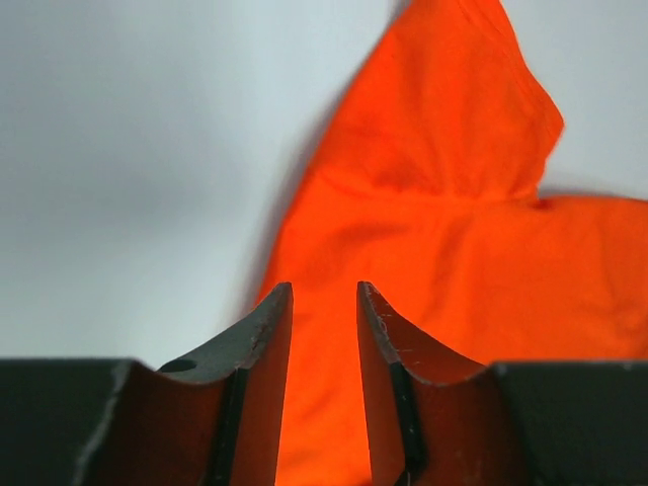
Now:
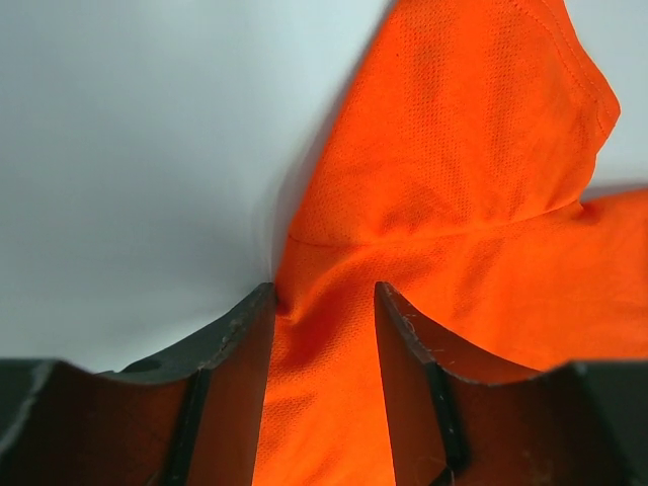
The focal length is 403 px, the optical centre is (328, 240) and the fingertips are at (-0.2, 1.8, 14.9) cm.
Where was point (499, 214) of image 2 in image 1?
[469, 193]
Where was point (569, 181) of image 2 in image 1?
[525, 176]
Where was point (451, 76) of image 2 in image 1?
[432, 77]
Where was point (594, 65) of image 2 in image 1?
[539, 84]
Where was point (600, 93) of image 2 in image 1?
[546, 108]
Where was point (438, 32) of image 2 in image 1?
[424, 44]
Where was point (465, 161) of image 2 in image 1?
[441, 144]
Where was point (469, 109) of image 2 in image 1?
[445, 105]
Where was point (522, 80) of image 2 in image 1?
[485, 89]
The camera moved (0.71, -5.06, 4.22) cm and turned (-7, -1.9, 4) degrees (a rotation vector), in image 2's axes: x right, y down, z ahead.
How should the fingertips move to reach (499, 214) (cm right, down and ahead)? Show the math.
Match in image 1: (469, 193)
Lens distortion: small
With the camera's turn undone = (469, 193) rotated by (7, 1.9, -4) degrees = (482, 131)
Disparity in y = 131 − 214 = -83 px
Pixels from centre = 131 − 240 = -109 px
Depth = (focal length × move down − pixels from centre × move ahead) / disparity = (403 × (-5.06) − (-109) × 4.22) / (-83) = (-2039.18 − (-459.98)) / (-83) = -1579.2 / (-83) = 19.0 cm
Right of the camera ≈ 8.2 cm
Down from the camera ≈ -1.3 cm
From the fingertips = (right, down, depth) − fingertips = (8.2, -1.3, 19.0) − (-0.2, 1.8, 14.9) = (8.4, -3.1, 4.1) cm
Between the fingers? no
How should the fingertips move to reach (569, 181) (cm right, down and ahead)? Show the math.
Match in image 1: (525, 176)
Lens distortion: small
With the camera's turn undone = (525, 176) rotated by (7, 1.9, -4) degrees = (541, 108)
Disparity in y = 108 − 181 = -73 px
Pixels from centre = 108 − 240 = -132 px
Depth = (focal length × move down − pixels from centre × move ahead) / disparity = (403 × (-5.06) − (-132) × 4.22) / (-73) = (-2039.18 − (-557.04)) / (-73) = -1482.14 / (-73) = 20.3 cm
Right of the camera ≈ 12.3 cm
Down from the camera ≈ -3.0 cm
From the fingertips = (right, down, depth) − fingertips = (12.3, -3.0, 20.3) − (-0.2, 1.8, 14.9) = (12.5, -4.8, 5.4) cm
Between the fingers? no
